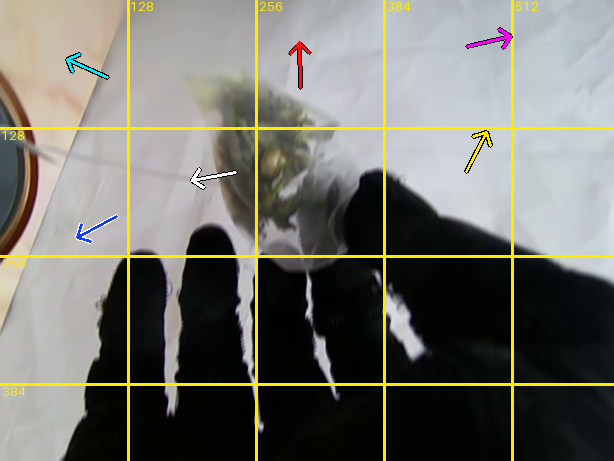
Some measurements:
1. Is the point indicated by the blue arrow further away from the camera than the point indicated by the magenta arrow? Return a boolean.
false
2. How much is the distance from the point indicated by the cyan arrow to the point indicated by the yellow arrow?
46.2 cm
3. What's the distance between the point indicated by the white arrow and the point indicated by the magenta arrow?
36.4 cm
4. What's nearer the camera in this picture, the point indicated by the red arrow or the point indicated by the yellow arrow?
the point indicated by the yellow arrow
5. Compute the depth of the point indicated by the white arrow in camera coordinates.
33.5 cm
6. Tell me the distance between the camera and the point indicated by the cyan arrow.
38.1 cm
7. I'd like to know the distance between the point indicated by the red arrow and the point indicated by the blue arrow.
33.2 cm
